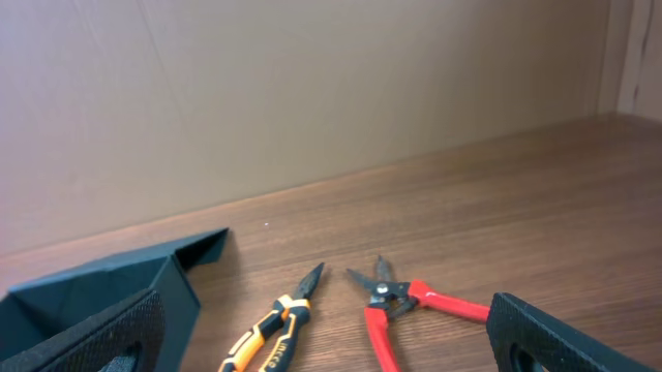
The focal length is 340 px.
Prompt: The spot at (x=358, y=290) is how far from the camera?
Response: 35.9 cm

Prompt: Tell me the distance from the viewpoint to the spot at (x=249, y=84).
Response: 56.1 cm

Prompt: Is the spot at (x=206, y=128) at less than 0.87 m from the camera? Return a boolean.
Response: true

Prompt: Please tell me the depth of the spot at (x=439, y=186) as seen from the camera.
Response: 51.7 cm

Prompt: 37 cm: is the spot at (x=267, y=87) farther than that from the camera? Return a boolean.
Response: true

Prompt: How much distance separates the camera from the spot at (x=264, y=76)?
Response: 55.8 cm

